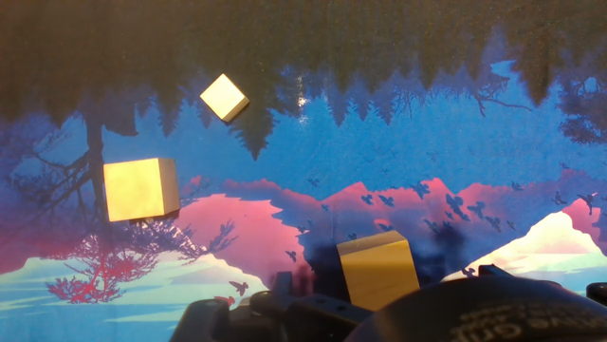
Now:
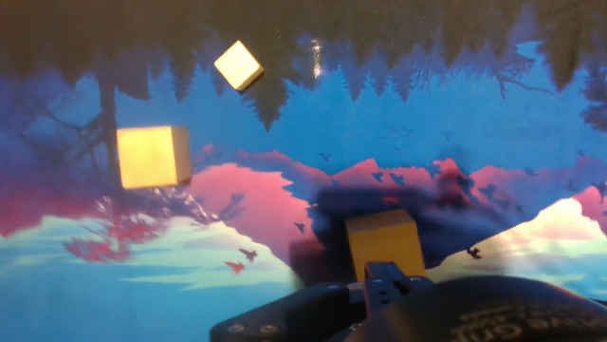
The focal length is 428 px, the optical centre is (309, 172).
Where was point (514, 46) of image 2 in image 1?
[488, 66]
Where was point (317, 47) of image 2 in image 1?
[300, 78]
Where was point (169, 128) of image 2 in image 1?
[156, 160]
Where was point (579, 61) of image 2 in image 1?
[552, 77]
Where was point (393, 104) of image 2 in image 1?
[376, 128]
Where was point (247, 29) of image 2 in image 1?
[231, 64]
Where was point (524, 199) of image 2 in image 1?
[513, 215]
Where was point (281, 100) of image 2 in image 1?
[267, 129]
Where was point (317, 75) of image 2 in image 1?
[301, 104]
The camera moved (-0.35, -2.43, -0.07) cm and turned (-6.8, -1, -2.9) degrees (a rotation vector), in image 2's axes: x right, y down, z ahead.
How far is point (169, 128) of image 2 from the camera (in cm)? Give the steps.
In image 1: (156, 160)
Lens distortion: small
Without the rotation = (156, 160) rotated by (6.8, 1, 2.9) degrees = (165, 101)
Disparity in y = 101 - 128 = -27 px
Pixels from centre = 101 - 172 = -71 px
Depth = (focal length × move down - pixels from centre × move ahead) / disparity = (428 × (-2.43) - (-71) × (-0.07)) / (-27) = (-1040.04 - 4.97) / (-27) = -1045.01 / (-27) = 38.7 cm
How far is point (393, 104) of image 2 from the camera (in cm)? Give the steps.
In image 1: (376, 128)
Lens distortion: small
Without the rotation = (376, 128) rotated by (6.8, 1, 2.9) degrees = (389, 79)
Disparity in y = 79 - 104 = -25 px
Pixels from centre = 79 - 172 = -93 px
Depth = (focal length × move down - pixels from centre × move ahead) / disparity = (428 × (-2.43) - (-93) × (-0.07)) / (-25) = (-1040.04 - 6.51) / (-25) = -1046.55 / (-25) = 41.9 cm
